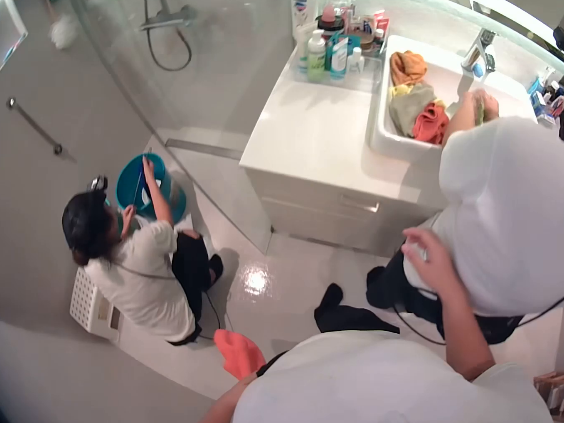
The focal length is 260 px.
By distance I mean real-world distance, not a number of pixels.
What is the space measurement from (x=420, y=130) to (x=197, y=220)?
131.8 centimetres

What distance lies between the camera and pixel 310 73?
679 millimetres

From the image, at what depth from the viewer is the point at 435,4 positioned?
497mm

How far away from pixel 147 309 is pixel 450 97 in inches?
53.35

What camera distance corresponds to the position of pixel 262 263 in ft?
4.39

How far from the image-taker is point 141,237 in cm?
80.0

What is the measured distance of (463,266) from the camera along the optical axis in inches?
12.89

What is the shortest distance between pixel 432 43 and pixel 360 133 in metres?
0.50

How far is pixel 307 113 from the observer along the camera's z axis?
0.67m

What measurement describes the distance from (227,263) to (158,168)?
62.7 cm

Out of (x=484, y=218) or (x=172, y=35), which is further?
(x=172, y=35)

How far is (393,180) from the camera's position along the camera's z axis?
0.57 meters

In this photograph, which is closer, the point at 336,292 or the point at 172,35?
the point at 172,35

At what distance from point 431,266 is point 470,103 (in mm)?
466

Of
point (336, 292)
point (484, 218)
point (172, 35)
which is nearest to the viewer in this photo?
point (484, 218)

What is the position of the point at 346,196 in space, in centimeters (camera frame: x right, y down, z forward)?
(16.0, -3.6, 61.6)

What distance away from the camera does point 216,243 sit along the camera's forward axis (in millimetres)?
1435

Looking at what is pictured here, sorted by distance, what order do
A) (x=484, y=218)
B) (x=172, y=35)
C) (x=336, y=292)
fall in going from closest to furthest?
(x=484, y=218), (x=172, y=35), (x=336, y=292)

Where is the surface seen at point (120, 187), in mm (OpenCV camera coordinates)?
(-935, -112, 1239)

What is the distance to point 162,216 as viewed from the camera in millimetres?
1068

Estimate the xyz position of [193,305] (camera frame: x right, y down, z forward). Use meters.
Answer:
(-0.418, 0.428, 1.064)

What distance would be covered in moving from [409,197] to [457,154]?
0.757 ft
